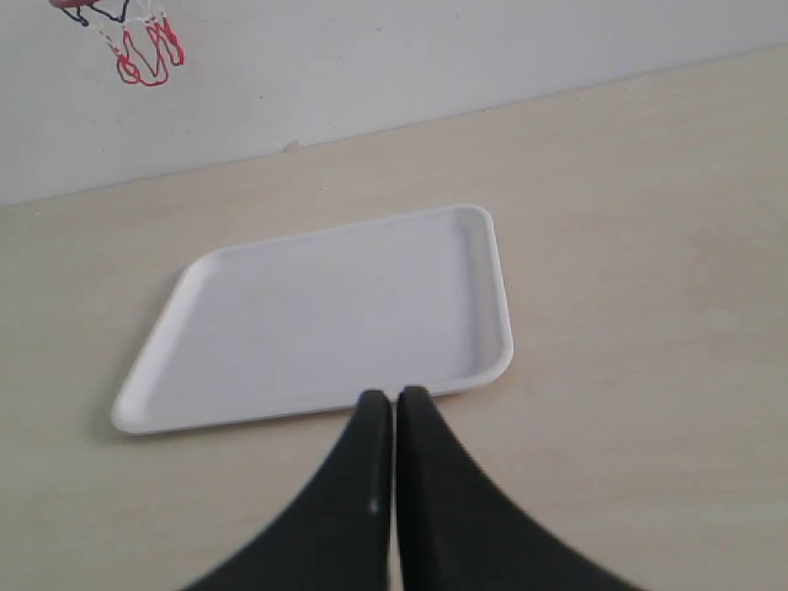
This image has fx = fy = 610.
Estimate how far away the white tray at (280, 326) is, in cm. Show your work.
True size ≈ 26.5 cm
Edge pixels: (142, 351), (504, 290)
Size in pixels = √((504 − 142)² + (351 − 290)²) = 367 px
Distance = focal length × true size / size in pixels = 610 × 26.5 / 367 = 44.0 cm
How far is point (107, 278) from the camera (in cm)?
56.4
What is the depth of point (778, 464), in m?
0.273
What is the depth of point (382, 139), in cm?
66.8
